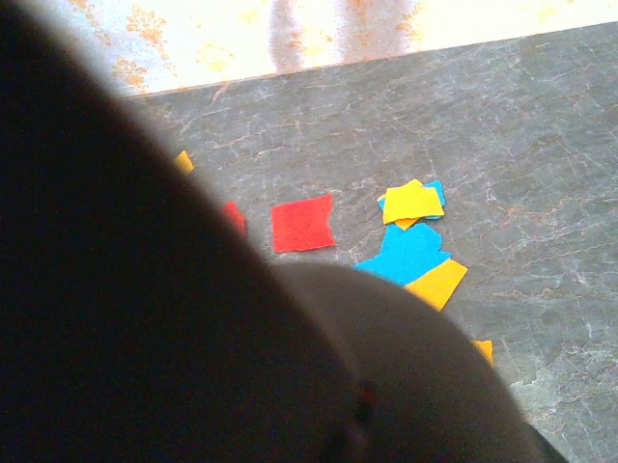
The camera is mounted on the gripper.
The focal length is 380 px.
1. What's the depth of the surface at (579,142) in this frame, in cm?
37.1 centimeters
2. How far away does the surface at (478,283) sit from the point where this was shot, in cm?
32.1 centimeters
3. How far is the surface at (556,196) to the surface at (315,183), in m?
0.235 meters
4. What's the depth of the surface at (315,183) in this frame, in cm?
41.9 centimeters
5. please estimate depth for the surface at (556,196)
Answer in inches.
13.6 inches
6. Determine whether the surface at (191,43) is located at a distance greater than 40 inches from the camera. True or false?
false
